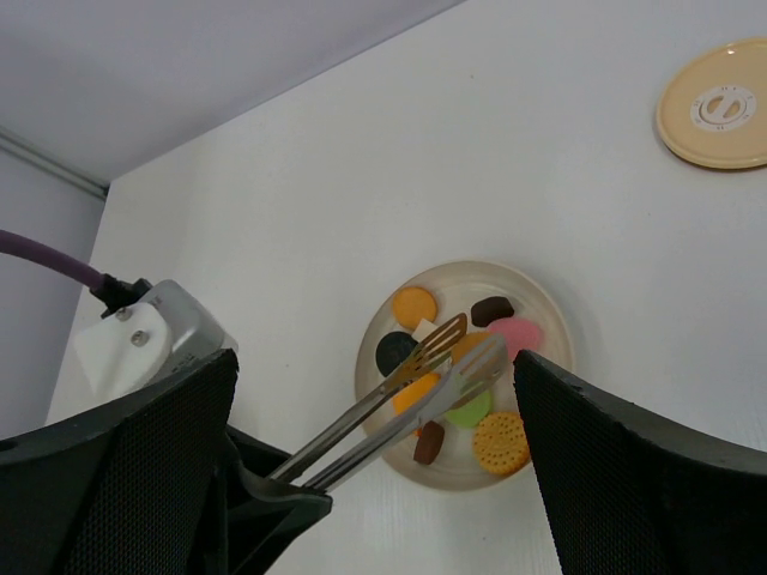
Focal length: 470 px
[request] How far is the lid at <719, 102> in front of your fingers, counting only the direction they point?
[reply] 271 millimetres along the approach axis.
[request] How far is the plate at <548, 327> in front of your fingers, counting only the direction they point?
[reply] 139 millimetres along the approach axis.
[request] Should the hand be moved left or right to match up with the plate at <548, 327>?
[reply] Right, as far as I can tell.
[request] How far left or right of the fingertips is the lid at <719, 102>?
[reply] Looks like 272 millimetres to the right.
